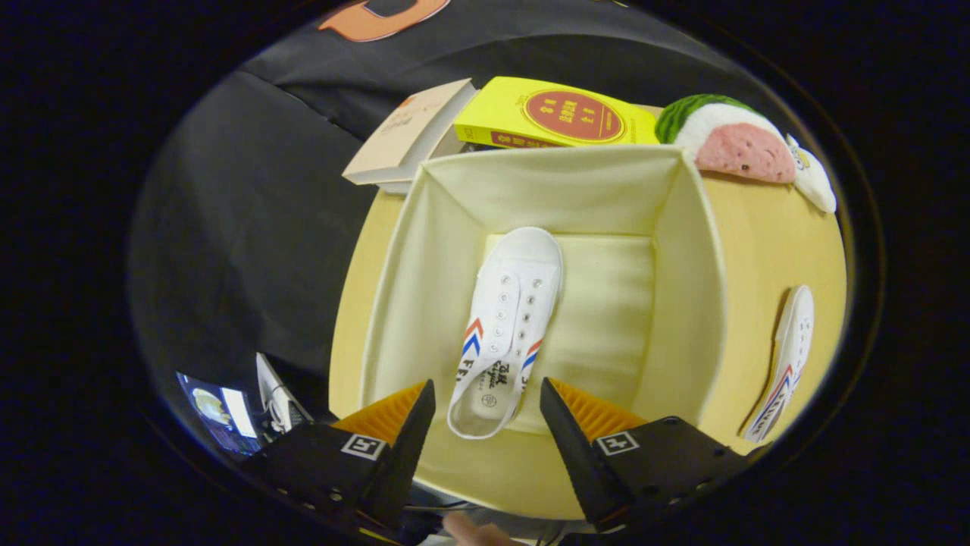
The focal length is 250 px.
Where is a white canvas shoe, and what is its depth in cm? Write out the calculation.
Location: (520, 274)
Endpoints: (469, 321), (540, 347)
Size in pixels = √((540 - 469)² + (347 - 321)²) = 76 px
Actual size ≈ 7.0 cm
Distance from the camera = focal length × actual size / size in pixels = 250 × 7.0 / 76 = 23.0 cm
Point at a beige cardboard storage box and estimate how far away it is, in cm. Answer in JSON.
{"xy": [614, 198], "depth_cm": 16.9}
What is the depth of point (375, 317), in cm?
14.3
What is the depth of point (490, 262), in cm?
23.6
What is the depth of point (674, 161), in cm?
10.6
